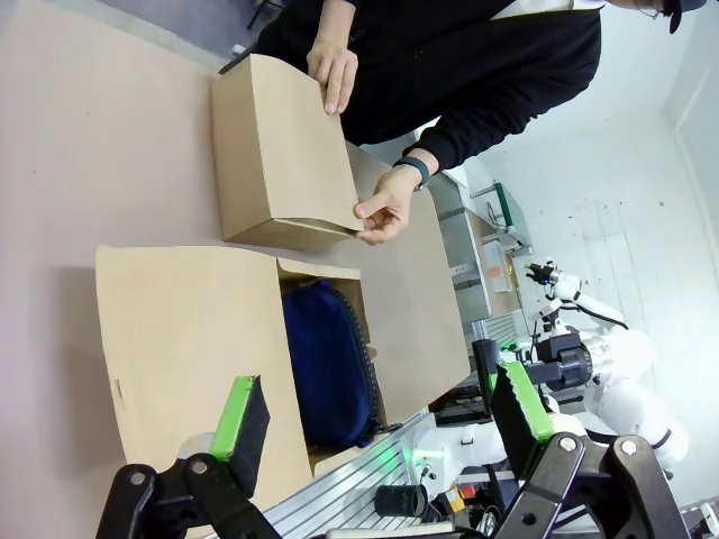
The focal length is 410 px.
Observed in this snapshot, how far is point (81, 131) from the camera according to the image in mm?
337

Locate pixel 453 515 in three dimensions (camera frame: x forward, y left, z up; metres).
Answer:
(1.011, -0.271, -0.693)

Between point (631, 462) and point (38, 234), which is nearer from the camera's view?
point (631, 462)

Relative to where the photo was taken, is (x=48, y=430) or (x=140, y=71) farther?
(x=140, y=71)

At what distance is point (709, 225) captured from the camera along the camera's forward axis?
2.417m

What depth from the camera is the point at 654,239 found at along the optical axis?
2723mm

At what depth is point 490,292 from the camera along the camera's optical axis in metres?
2.113

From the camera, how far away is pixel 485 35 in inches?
24.50

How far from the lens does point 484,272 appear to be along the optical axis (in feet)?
6.855

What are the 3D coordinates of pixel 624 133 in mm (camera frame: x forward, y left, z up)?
(2916, -2341, 1260)

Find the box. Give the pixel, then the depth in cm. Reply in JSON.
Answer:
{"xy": [185, 338], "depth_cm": 31.5}

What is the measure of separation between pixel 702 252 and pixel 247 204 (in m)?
3.539

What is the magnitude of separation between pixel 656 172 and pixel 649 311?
3.888 ft

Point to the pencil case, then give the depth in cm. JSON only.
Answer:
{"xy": [327, 364], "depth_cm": 50.4}

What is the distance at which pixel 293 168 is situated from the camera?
491 mm

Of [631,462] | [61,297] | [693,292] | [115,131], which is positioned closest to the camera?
[631,462]

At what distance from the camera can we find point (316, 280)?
545 millimetres

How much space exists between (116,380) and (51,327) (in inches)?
3.95

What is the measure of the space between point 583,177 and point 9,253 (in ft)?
12.249
